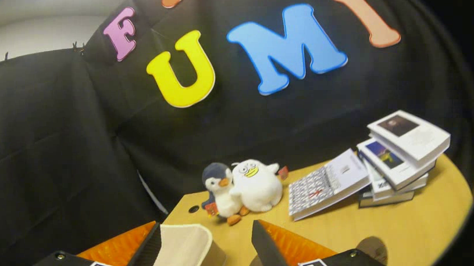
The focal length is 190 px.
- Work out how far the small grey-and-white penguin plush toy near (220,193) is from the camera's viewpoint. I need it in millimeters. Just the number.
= 597
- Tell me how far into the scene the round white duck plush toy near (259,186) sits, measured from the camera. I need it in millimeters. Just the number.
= 581
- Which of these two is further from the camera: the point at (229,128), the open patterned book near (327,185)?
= point at (229,128)
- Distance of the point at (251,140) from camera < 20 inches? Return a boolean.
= False
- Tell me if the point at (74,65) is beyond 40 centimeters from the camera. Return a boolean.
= True
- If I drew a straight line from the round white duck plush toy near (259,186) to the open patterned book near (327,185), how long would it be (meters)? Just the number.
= 0.214
